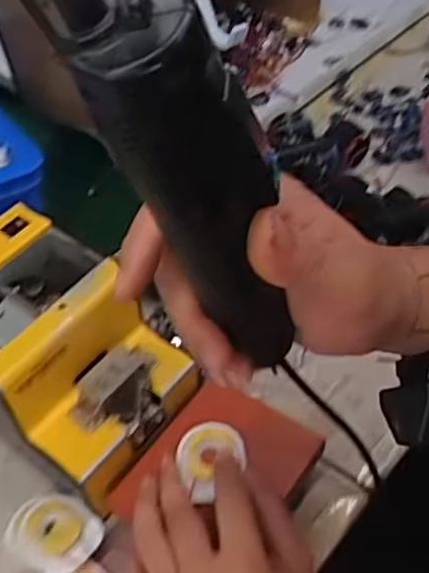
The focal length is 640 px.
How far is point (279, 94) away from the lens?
2.516 feet

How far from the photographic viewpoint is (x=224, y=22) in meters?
0.83

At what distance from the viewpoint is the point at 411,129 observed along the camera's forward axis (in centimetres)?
75.9

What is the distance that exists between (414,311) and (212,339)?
0.312 feet

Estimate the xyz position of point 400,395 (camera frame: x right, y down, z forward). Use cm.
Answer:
(9.4, 5.5, 32.6)

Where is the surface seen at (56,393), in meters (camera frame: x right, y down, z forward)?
(-0.113, 0.076, 0.458)

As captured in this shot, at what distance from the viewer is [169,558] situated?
15.64 inches

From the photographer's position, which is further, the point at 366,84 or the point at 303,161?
the point at 366,84

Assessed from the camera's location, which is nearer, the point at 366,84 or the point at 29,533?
the point at 29,533

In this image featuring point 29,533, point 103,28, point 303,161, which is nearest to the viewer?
point 103,28

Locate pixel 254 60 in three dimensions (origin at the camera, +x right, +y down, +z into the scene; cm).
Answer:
(4.9, -27.7, 79.1)

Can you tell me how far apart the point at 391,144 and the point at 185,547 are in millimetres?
511

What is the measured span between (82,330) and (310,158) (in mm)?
308

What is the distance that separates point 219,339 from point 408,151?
0.54 m

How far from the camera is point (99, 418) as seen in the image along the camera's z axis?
45.1 cm

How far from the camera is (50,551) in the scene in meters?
0.45

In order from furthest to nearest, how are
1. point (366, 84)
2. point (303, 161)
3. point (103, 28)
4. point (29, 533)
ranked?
point (366, 84)
point (303, 161)
point (29, 533)
point (103, 28)

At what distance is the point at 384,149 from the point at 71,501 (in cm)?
49.9

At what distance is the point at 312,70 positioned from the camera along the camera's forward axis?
80.1 centimetres

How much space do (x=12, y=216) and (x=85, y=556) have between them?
0.849 feet

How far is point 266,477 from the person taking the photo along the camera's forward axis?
1.646ft

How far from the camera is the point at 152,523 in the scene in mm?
420
